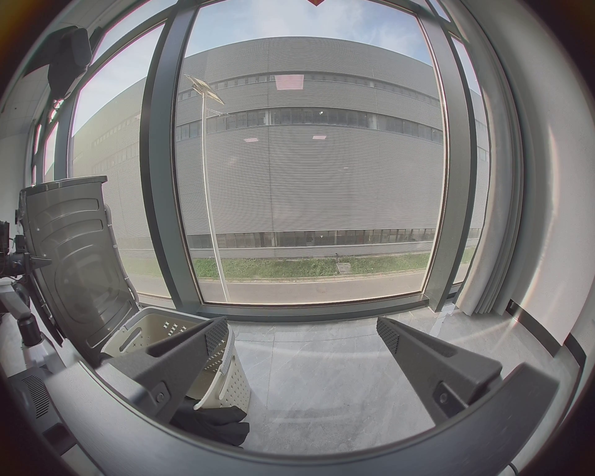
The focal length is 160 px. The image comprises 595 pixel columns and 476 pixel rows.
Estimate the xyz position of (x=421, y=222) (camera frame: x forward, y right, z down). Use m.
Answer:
(0.740, 0.675, -0.086)

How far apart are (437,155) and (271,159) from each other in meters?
0.856

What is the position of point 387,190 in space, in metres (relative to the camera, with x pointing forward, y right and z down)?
(0.686, 0.424, -0.228)

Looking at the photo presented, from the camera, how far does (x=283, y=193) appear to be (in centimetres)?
68.3

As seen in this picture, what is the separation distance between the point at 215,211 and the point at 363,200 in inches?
27.15

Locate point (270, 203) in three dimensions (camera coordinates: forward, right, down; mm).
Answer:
(695, -121, -153)

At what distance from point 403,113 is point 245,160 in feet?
2.553

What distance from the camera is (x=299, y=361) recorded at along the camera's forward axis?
58.4 centimetres

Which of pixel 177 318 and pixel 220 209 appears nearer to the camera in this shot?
pixel 177 318

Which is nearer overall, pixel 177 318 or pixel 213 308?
pixel 177 318

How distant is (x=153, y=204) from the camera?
517mm

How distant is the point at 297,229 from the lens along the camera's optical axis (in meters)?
0.736

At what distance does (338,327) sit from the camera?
758 millimetres

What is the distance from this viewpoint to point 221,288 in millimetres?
831

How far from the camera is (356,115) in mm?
573

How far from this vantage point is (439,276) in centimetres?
73.6

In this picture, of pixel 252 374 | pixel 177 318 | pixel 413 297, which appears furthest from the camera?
pixel 413 297

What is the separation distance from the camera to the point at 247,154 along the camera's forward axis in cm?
62.3

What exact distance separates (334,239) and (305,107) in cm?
60.4

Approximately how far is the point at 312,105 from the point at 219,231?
2.319ft

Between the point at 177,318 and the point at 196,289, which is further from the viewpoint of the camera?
the point at 196,289

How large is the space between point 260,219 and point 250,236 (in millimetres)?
96

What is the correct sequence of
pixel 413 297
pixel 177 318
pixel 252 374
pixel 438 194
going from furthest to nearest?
pixel 413 297 → pixel 438 194 → pixel 252 374 → pixel 177 318
